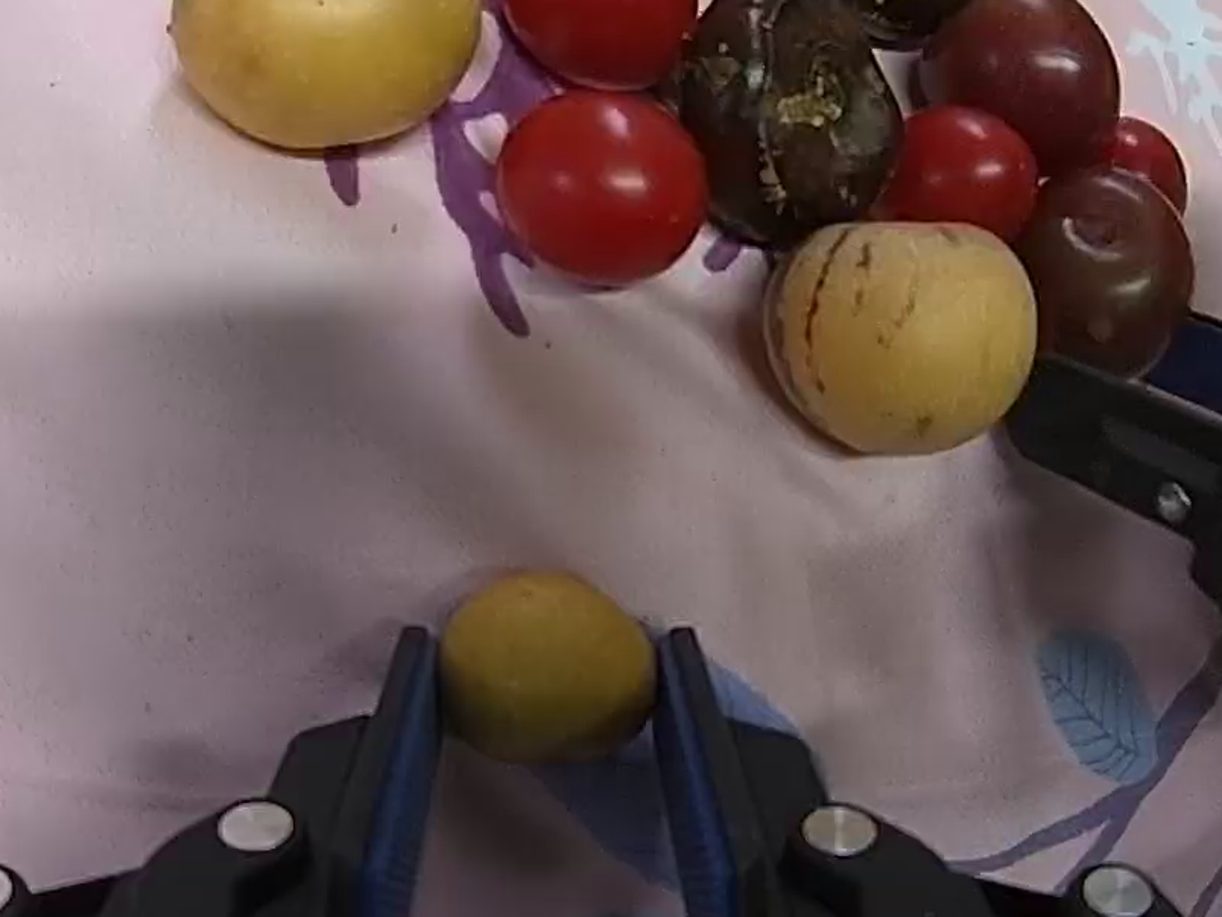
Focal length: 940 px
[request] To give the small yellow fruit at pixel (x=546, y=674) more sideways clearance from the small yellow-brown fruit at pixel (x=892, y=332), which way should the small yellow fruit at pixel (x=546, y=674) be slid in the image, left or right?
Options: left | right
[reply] left
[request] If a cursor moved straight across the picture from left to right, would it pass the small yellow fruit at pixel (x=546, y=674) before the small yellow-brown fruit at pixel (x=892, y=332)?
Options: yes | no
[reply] yes
